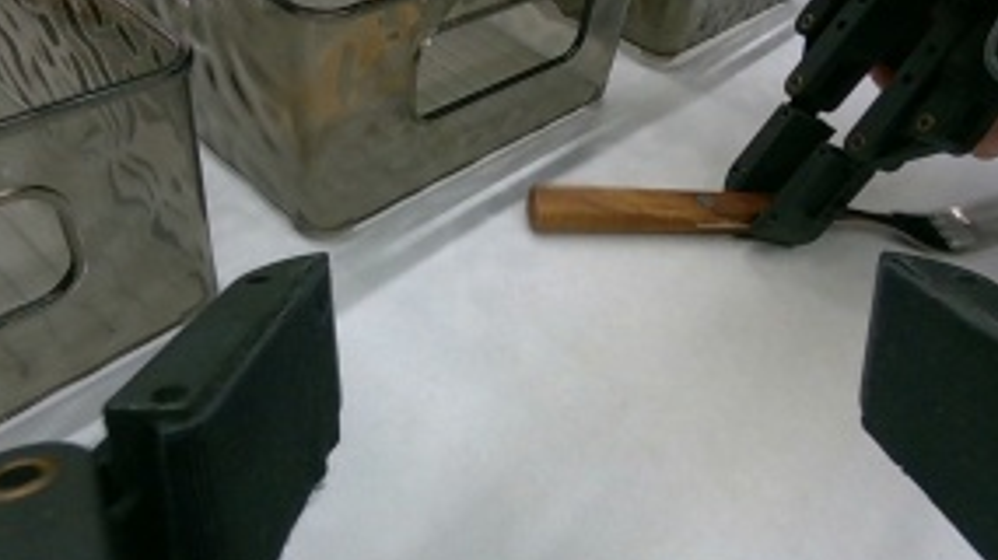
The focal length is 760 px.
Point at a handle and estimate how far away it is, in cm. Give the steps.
Position in the image: (565, 208)
Endpoints: (530, 210), (761, 210)
Span in the image = 761 - 530 = 231 px
Actual span ≈ 8.2 cm
Depth = focal length * actual span / span in the image = 760 * 8.2 / 231 = 27.0 cm
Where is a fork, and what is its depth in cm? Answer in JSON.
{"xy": [957, 229], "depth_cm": 30.2}
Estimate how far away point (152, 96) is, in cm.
15.4
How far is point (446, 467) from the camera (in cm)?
18.6
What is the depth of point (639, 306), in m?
0.239
